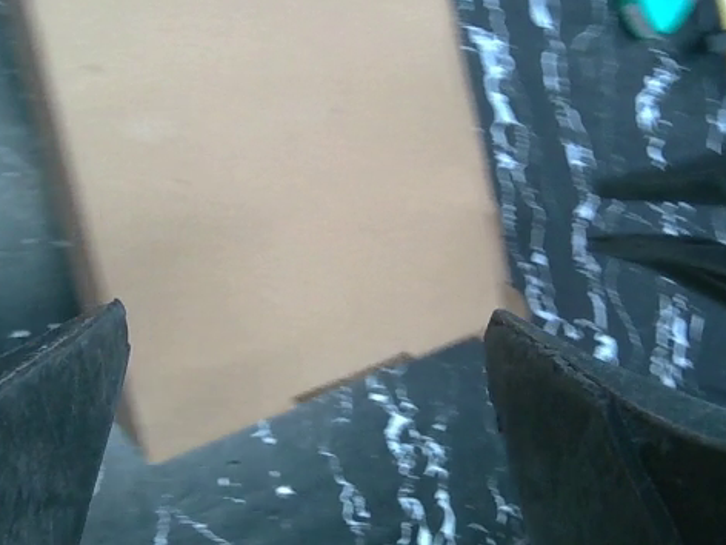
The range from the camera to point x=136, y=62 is 20.8 centimeters.
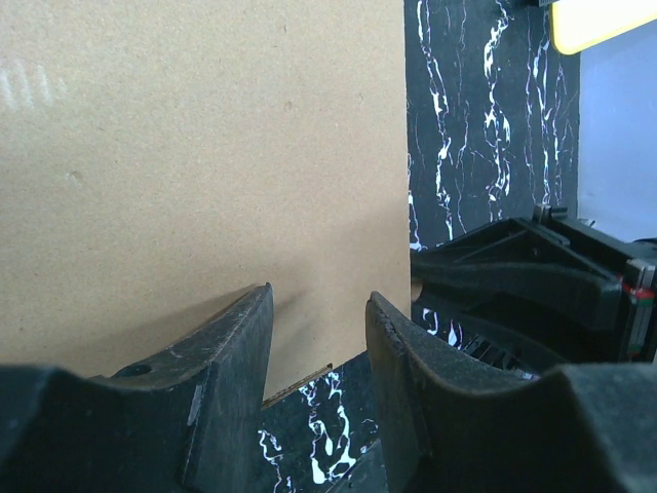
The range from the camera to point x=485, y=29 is 34.5 centimeters.
